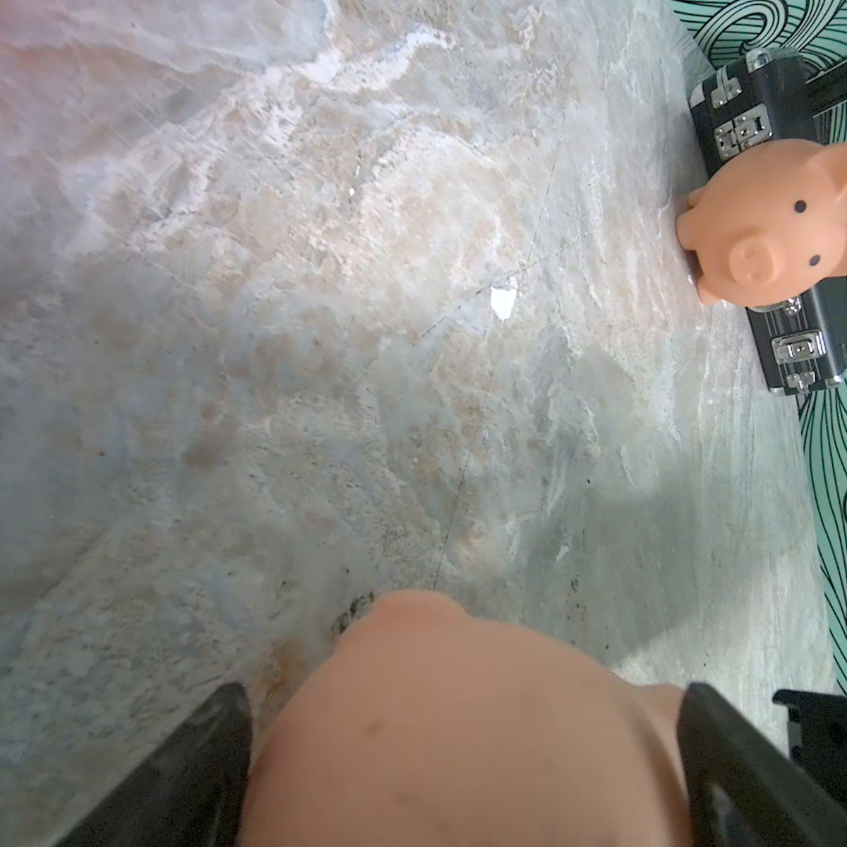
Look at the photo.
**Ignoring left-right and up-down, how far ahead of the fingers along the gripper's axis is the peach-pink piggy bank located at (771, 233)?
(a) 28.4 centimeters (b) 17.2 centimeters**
a

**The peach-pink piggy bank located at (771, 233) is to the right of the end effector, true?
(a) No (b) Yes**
b

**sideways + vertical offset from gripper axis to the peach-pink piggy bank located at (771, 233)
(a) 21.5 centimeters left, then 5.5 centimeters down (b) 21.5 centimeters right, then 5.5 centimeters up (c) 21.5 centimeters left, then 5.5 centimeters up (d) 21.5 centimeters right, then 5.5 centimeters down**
b

